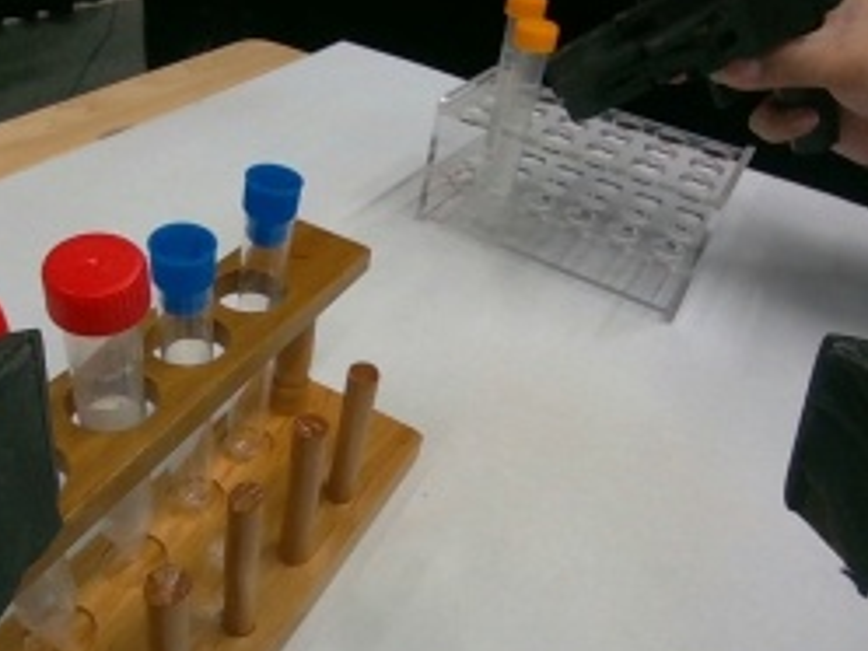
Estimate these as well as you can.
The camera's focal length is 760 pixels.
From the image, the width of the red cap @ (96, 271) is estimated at 20 mm.
